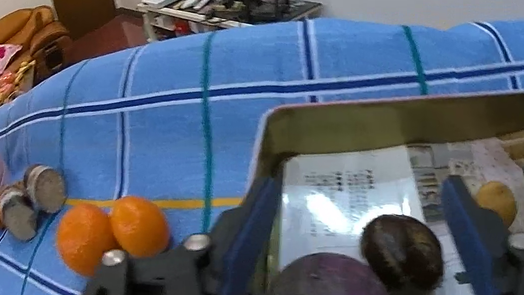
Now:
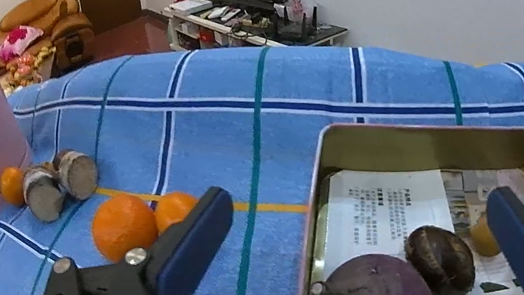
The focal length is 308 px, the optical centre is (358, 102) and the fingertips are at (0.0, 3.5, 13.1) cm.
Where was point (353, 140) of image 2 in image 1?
[303, 122]
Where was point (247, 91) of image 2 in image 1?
[195, 80]
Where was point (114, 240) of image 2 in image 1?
[75, 252]
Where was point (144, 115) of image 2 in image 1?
[100, 119]
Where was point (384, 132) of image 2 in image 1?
[337, 110]
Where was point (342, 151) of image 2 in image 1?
[293, 134]
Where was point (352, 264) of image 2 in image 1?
[295, 265]
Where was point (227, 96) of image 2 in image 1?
[175, 89]
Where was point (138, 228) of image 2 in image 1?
[95, 238]
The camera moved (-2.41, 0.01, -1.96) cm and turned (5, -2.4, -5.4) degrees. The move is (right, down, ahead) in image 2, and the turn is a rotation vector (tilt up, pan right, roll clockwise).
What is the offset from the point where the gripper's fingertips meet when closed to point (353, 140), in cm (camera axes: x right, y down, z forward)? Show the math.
In image 1: (303, 122)
Lens distortion: small
With the camera's turn undone = (303, 122) rotated by (-5, 2.4, 5.4) degrees = (313, 144)
Disparity in x = 313 - 353 = -40 px
Pixels from centre = 313 - 358 = -45 px
Depth = (focal length * move right - pixels from centre * move ahead) / disparity = (308 * (-2.41) - (-45) * (-1.96)) / (-40) = (-742.28 - 88.2) / (-40) = -830.48 / (-40) = 20.8 cm
Right of the camera = (x - centre x) * depth / focal length = (353 - 358) * 20.8 / 308 = -0.3 cm
Down from the camera = (y - centre y) * depth / focal length = (140 - 102) * 20.8 / 308 = 2.6 cm
From the fingertips = (right, down, depth) - fingertips = (-0.3, 2.6, 20.8) - (0.0, 3.5, 13.1) = (-0.3, -0.9, 7.7) cm
Is that point where the fingertips would close? no
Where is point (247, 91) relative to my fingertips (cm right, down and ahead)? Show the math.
In image 1: (195, 80)
Lens distortion: too large to triangulate
Depth ~ 23.0 cm
Right of the camera ~ -8.6 cm
Down from the camera ~ -0.9 cm
From the fingertips = (right, down, depth) - fingertips = (-8.6, -0.9, 23.0) - (0.0, 3.5, 13.1) = (-8.6, -4.4, 9.9) cm
Is that point where the fingertips would close? no
